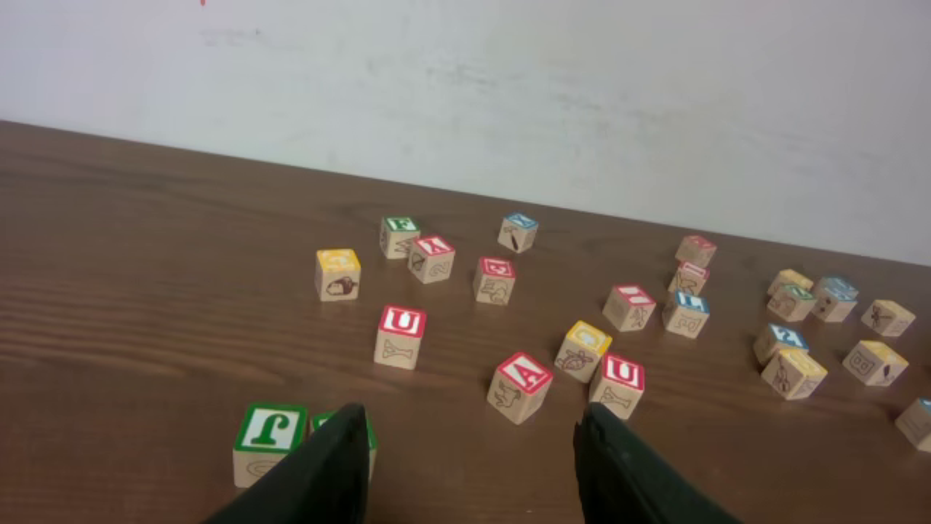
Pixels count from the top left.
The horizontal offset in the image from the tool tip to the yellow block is 0.103 meters to the left.
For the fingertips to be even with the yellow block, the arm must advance 0.261 meters.
